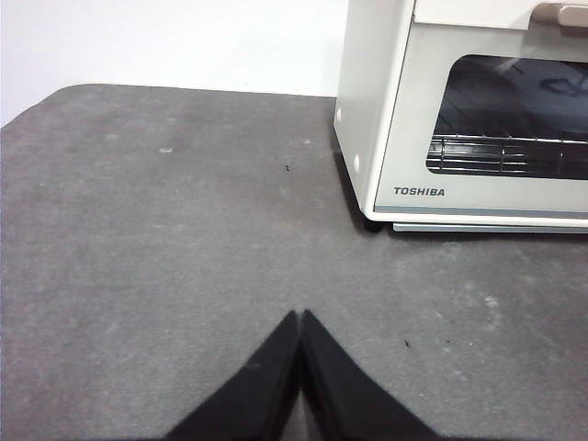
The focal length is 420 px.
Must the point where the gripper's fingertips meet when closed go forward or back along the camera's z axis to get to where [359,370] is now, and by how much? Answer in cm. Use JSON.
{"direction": "back", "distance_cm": 4.1}

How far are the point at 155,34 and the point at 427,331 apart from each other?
1.939ft

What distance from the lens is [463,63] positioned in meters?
0.278

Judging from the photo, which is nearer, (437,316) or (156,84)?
(437,316)

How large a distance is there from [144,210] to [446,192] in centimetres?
26.2

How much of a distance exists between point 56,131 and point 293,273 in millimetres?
376

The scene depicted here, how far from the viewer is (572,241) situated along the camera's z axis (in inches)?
15.25

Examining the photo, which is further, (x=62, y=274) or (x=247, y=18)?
(x=247, y=18)

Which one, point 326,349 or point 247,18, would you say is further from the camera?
point 247,18

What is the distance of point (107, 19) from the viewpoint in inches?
24.55

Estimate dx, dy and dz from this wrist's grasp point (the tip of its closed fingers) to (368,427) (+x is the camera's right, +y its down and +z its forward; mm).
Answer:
(10, 3, -57)

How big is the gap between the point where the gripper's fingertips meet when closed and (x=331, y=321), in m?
0.165

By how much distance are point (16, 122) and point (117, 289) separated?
366mm

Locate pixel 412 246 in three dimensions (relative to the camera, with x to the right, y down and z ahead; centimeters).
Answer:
(9.6, 2.2, 36.0)

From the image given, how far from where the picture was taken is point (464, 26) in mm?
263

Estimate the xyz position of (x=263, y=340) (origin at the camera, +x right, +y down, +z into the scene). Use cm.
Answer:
(-2.4, 7.6, 26.5)

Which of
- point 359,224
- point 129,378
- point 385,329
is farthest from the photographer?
point 359,224

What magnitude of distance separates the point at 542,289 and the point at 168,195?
0.335m

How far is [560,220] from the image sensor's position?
1.167 ft

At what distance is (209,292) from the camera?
0.975 ft

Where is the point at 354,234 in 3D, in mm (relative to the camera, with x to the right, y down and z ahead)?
(48, 12, 371)

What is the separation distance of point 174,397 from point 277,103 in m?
0.518

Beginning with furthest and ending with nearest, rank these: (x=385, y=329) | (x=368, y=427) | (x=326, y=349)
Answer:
(x=385, y=329), (x=326, y=349), (x=368, y=427)

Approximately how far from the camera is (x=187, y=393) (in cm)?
23.1

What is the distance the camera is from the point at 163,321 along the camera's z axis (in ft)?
0.895

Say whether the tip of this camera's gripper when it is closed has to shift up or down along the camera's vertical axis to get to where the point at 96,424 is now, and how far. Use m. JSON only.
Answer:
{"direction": "down", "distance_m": 0.074}

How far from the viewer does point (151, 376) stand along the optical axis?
23.9 centimetres
